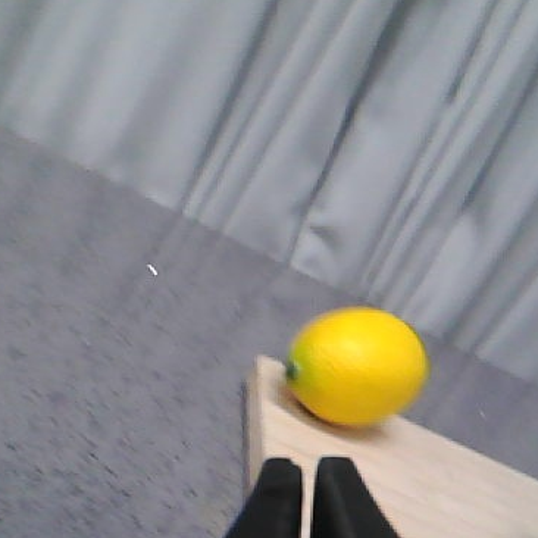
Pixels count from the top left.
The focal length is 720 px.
Along the direction of approach, how far does the lemon lie ahead of the tips?
[A] 6.1 centimeters
[B] 3.0 centimeters
[C] 24.5 centimeters
[D] 12.2 centimeters
C
Test item: indicate whether the lemon is located left or right of the gripper.
[A] left
[B] right
B
